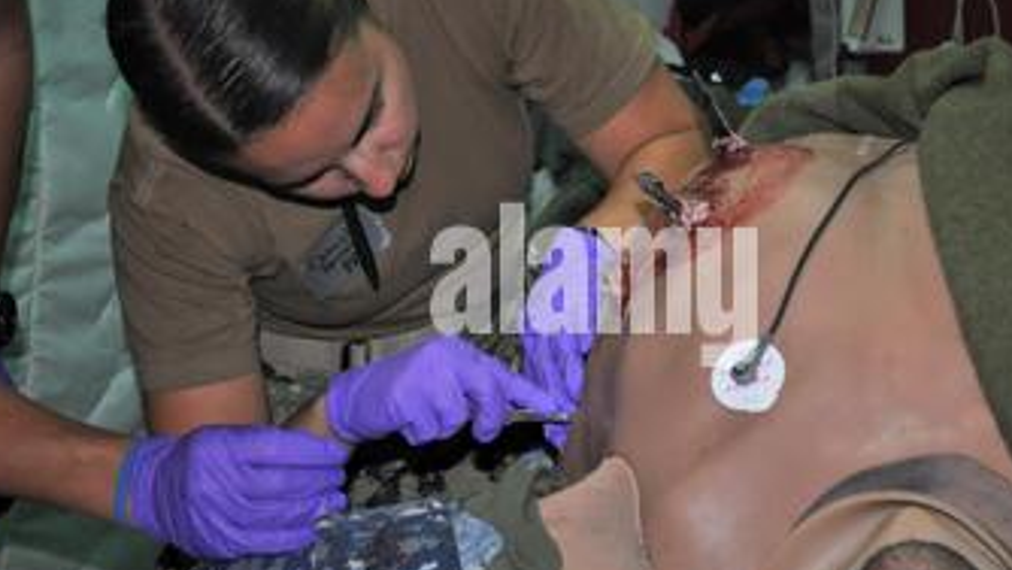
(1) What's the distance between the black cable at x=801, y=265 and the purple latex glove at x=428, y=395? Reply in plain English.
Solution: Estimated: 0.35 metres.
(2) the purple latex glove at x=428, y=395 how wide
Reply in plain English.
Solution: That'd be about 0.09 metres.
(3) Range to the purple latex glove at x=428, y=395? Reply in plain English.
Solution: 1.64 metres, roughly.
